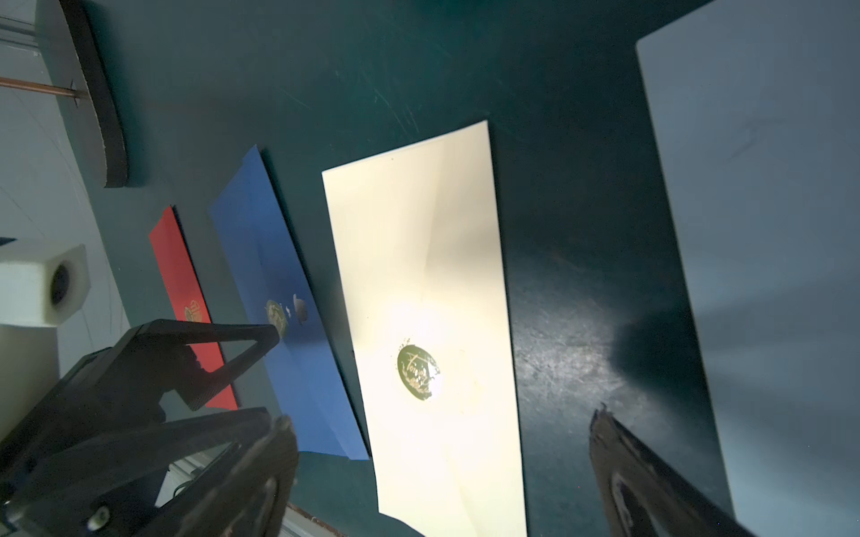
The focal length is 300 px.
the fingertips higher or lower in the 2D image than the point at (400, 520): higher
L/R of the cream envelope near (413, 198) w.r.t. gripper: left
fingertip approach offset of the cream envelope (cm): 8.4
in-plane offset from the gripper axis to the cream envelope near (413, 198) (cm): left by 1.3; up by 4.8
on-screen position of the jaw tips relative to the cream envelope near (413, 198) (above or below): below
